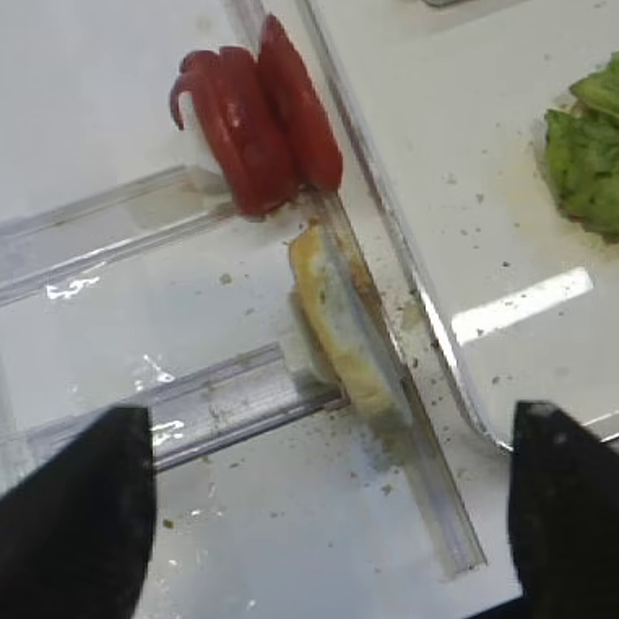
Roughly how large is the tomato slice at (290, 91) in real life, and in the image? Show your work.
Real span ≈ 7.8 cm
Opposite edges: (262, 28), (334, 190)
Apparent span = sqrt((334 - 262)^2 + (190 - 28)^2) = 177 px
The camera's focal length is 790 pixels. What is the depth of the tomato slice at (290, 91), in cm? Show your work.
Distance = focal length * real span / apparent span = 790 * 7.8 / 177 = 34.8 cm
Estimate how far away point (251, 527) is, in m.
0.337
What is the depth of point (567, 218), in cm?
37.1
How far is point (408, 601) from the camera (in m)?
0.325
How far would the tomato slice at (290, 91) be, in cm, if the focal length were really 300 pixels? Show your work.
Distance = focal length * real span / apparent span = 300 * 7.8 / 177 = 13.2 cm
